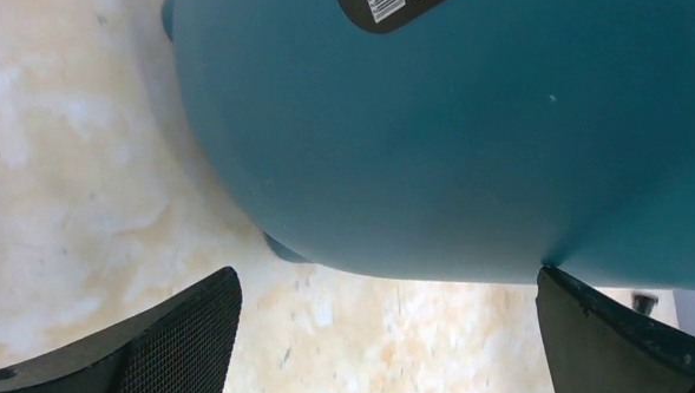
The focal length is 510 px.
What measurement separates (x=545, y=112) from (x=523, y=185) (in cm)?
2.0

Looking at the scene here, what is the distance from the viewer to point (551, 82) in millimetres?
99

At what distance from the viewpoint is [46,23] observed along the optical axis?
216 millimetres

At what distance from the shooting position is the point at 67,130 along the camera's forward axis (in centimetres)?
21.5

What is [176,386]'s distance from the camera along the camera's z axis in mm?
106

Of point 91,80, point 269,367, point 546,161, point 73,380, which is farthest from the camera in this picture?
point 269,367

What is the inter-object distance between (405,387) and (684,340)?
0.24 metres

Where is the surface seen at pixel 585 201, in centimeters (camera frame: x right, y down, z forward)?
(5.3, 0.1, 11.0)

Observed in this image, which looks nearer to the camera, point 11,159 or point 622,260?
point 622,260

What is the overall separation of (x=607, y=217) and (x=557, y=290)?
25 mm

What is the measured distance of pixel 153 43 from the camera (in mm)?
243

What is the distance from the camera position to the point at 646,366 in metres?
0.08

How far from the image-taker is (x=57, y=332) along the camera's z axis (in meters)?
0.20

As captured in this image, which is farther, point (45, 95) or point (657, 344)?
point (45, 95)

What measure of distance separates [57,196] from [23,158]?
0.059 feet

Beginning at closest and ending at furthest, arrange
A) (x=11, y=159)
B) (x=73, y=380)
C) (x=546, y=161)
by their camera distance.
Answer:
1. (x=73, y=380)
2. (x=546, y=161)
3. (x=11, y=159)

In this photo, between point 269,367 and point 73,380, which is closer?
point 73,380

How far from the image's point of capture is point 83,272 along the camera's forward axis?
21.1 cm

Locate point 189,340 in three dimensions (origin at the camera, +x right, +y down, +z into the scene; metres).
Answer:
(-0.034, 0.031, 0.113)

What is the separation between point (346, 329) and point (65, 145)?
166 mm

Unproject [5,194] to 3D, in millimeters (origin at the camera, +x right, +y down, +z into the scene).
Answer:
(-126, -1, 198)

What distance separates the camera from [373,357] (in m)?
0.30

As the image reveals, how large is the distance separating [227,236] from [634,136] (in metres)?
0.20
